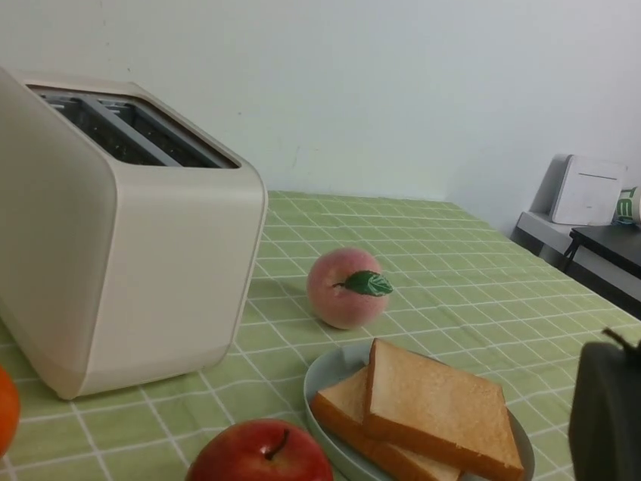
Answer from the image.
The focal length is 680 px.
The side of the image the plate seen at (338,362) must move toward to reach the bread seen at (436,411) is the right.
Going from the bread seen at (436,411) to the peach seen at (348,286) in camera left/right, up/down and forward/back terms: 68 mm to the left, 81 mm up and 115 mm forward.
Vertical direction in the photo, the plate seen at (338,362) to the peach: up.
